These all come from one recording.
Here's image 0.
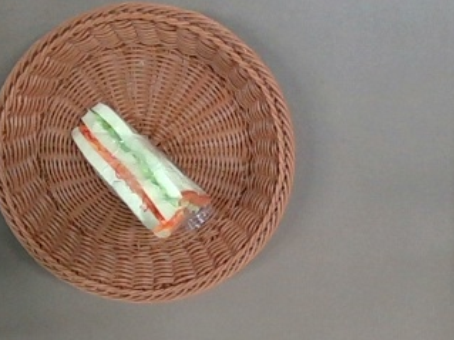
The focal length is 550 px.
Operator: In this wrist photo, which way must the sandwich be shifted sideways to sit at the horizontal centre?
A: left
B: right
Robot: B: right
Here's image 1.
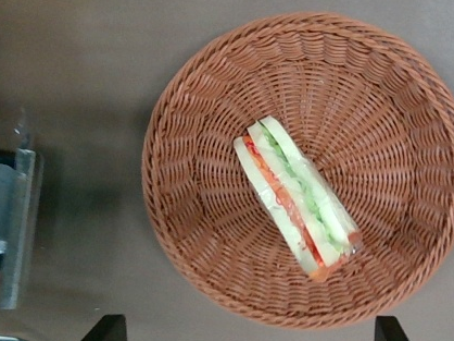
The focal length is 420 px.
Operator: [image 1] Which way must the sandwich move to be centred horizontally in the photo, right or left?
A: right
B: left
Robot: B: left
